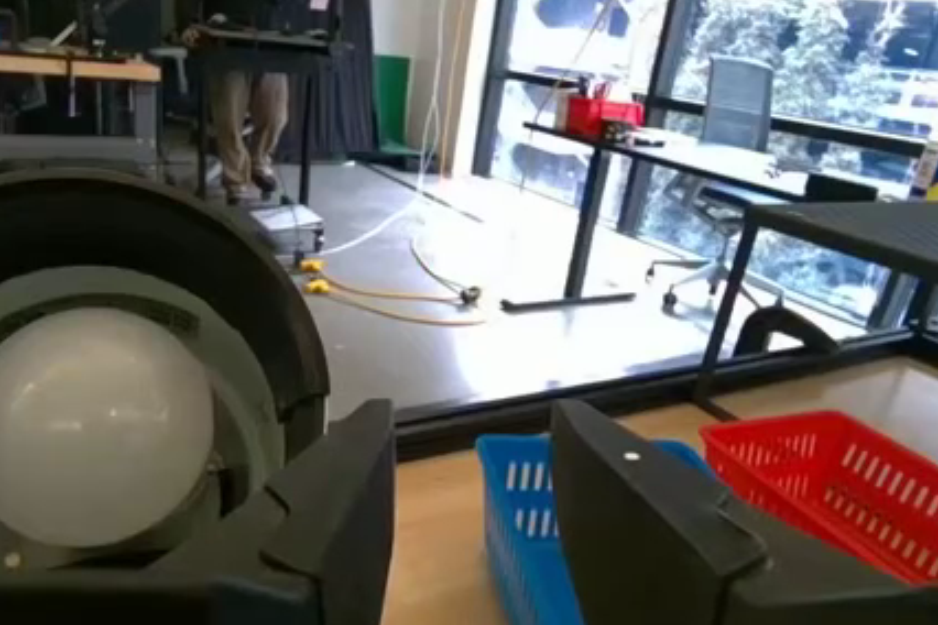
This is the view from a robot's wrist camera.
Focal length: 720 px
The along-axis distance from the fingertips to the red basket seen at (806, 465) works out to 27 cm.
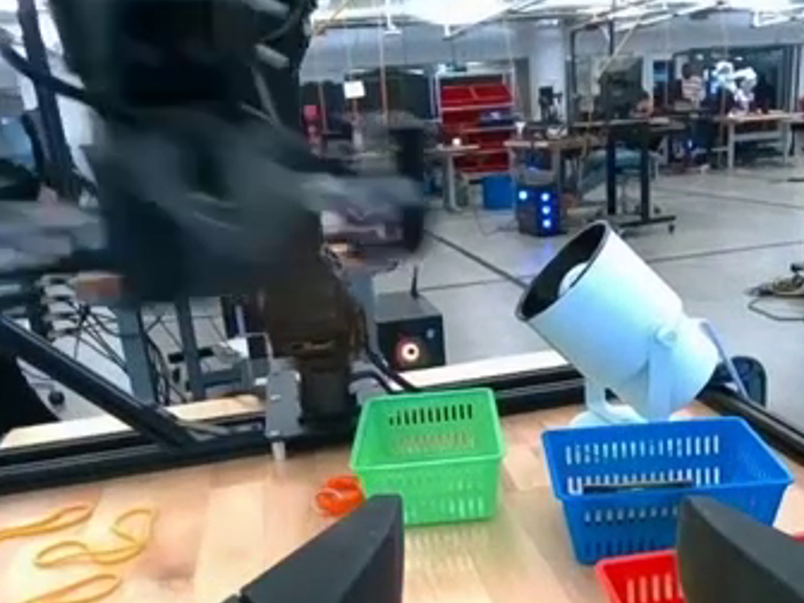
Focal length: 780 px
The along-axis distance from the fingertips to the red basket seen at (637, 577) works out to 26 cm.
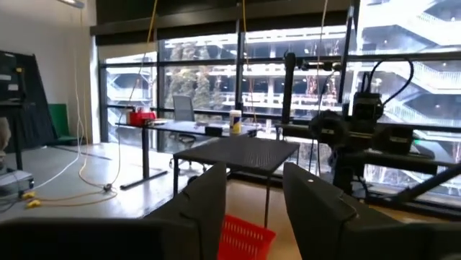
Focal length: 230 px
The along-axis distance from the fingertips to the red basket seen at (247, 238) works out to 24 cm.
